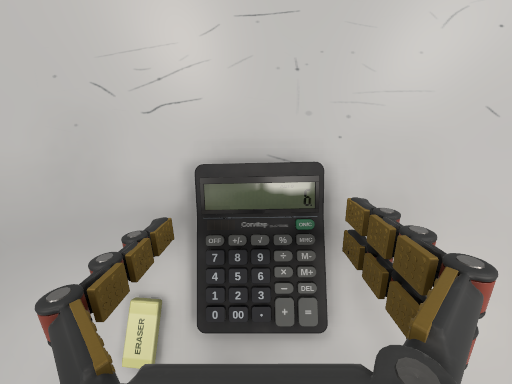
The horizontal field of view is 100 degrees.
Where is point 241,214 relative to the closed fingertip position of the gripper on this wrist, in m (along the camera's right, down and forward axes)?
(-0.015, -0.006, 0.031)

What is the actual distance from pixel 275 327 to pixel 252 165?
0.146 metres

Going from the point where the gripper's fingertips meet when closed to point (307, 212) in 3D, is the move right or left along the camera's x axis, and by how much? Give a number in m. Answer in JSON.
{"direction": "right", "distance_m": 0.045}

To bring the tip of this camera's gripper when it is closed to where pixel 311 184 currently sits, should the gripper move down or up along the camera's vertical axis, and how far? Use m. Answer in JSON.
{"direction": "up", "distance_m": 0.033}

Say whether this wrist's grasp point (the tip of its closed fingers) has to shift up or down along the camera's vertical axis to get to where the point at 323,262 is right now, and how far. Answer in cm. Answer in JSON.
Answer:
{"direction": "down", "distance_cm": 3.7}

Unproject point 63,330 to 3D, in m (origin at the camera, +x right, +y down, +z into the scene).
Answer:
(-0.067, 0.048, 0.075)

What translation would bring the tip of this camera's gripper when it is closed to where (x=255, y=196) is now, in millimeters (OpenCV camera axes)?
(-2, -23, 28)

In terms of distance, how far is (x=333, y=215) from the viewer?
0.702ft

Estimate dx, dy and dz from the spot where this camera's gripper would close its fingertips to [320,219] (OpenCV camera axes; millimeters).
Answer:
(57, -2, 29)

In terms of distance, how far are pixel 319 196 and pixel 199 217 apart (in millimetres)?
112

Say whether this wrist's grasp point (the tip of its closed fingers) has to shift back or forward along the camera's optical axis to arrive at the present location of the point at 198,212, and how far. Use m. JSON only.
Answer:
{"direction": "forward", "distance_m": 0.032}

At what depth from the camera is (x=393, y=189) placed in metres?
0.216

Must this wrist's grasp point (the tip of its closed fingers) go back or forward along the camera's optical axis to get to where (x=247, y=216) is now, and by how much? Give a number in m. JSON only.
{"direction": "forward", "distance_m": 0.031}

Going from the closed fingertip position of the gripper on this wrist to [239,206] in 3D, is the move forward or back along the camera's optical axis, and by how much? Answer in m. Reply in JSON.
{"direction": "forward", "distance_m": 0.030}

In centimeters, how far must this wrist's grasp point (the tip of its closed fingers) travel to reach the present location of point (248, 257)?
4.4

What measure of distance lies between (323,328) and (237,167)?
0.531 ft

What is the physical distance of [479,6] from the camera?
0.241 m

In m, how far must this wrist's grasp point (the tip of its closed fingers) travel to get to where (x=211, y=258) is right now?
0.059

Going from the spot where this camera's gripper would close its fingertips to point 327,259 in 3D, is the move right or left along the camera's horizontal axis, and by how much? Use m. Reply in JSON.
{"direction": "right", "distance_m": 0.068}

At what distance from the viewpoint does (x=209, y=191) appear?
0.642 feet
